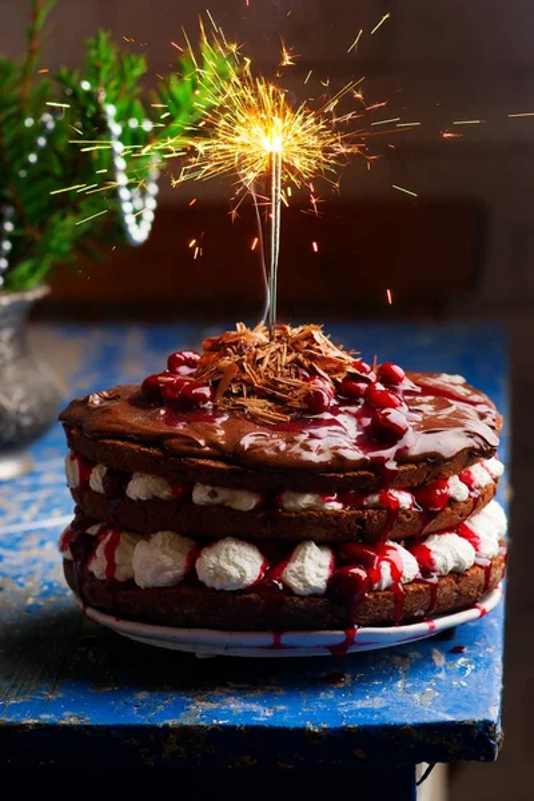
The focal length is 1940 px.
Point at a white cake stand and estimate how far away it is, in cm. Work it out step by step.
Position in the image: (289, 637)
Edges: (88, 617), (497, 601)
Size in the image = sqrt((497 - 88)^2 + (617 - 601)^2) = 409 px
Actual size: about 20.4 cm
Distance = focal length * actual size / size in the image = 1940 * 20.4 / 409 = 96.8 cm
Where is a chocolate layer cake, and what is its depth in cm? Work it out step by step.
Position in the image: (285, 489)
Edges: (72, 493), (493, 489)
Size in the image = sqrt((493 - 72)^2 + (493 - 489)^2) = 421 px
Actual size: about 21.1 cm
Distance = focal length * actual size / size in the image = 1940 * 21.1 / 421 = 97.2 cm
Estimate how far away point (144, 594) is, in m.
0.98
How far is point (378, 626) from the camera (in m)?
0.97
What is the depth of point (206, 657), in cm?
99.6
